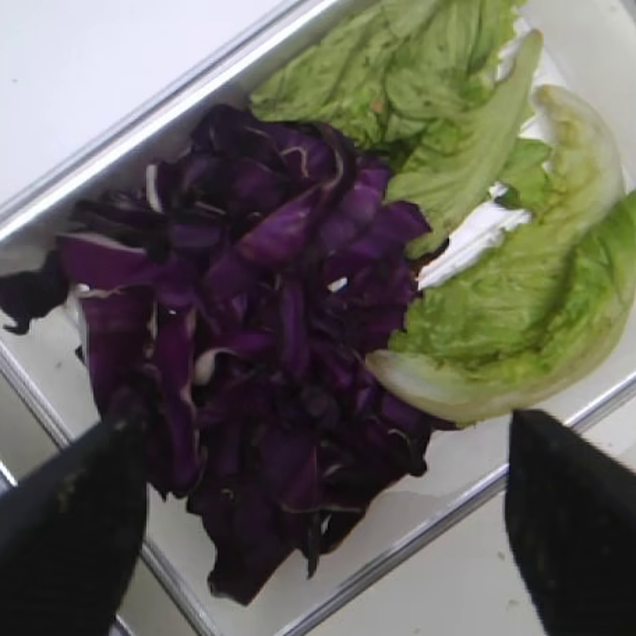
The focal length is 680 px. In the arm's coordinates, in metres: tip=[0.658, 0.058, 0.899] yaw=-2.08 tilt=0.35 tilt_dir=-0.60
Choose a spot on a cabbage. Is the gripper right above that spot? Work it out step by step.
Cabbage: at (250, 335)
Spot straight below the gripper: (314, 391)
Offset right in the image ≈ -0.018 m
Offset up in the image ≈ 0.016 m
Image right, in the arm's axes = (cos(yaw), sin(yaw)) = (cos(-2.08), sin(-2.08)) = (-0.487, -0.873)
Image up, in the arm's axes = (-sin(yaw), cos(yaw)) = (0.873, -0.487)
Move = offset right × image right + offset up × image up = -0.018 × (-0.487, -0.873) + 0.016 × (0.873, -0.487) = (0.023, 0.008) m
New position = tip + move = (0.658, 0.058) + (0.023, 0.008) = (0.681, 0.066) m
Distance to move = √(0.023² + 0.008²) = 0.024 m
Lined up (within 0.02 m)? 0.024 ≥ 0.02, so no
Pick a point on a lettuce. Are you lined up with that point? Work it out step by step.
Lettuce: at (502, 279)
Spot straight below the gripper: (314, 391)
Offset right in the image ≈ 0.058 m
Offset up in the image ≈ 0.033 m
Image right, in the arm's axes = (cos(yaw), sin(yaw)) = (cos(-2.08), sin(-2.08)) = (-0.487, -0.873)
Image up, in the arm's axes = (-sin(yaw), cos(yaw)) = (0.873, -0.487)
Move = offset right × image right + offset up × image up = 0.058 × (-0.487, -0.873) + 0.033 × (0.873, -0.487) = (0.001, -0.067) m
New position = tip + move = (0.658, 0.058) + (0.001, -0.067) = (0.659, -0.009) m
Distance to move = √(0.001² + (-0.067)²) = 0.067 m
Lined up (within 0.02 m)? 0.067 ≥ 0.02, so no
